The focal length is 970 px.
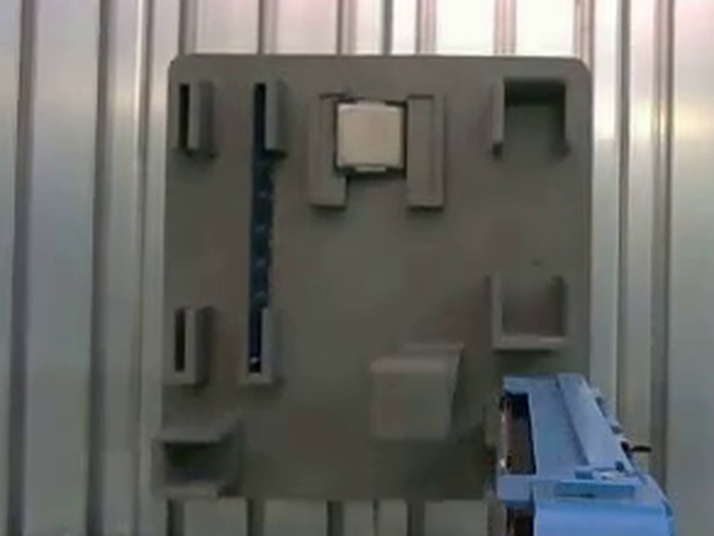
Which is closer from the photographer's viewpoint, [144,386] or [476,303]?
[476,303]

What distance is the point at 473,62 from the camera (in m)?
0.471

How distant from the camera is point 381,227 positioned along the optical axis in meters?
0.477

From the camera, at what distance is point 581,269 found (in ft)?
1.536

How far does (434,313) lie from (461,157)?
0.253 ft

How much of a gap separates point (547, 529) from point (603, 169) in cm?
36.4

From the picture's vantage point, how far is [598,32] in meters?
0.471

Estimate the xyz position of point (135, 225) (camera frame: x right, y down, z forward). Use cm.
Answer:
(-10.8, -2.2, 50.5)

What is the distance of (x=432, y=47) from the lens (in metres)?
0.485

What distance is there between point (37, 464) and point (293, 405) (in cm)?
13.3

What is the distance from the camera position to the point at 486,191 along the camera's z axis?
18.48 inches

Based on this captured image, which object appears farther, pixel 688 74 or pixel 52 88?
pixel 52 88

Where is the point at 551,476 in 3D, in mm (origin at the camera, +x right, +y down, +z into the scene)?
(32, 34, 156)

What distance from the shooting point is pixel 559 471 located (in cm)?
16.1

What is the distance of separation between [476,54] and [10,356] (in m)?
0.276

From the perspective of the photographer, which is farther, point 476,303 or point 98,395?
point 98,395

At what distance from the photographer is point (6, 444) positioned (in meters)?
0.516

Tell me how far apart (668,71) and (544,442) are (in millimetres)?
342

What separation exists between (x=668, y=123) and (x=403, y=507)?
23.4cm

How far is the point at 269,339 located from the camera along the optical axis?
0.469 metres

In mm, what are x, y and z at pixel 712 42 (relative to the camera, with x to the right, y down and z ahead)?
(179, -114, 463)
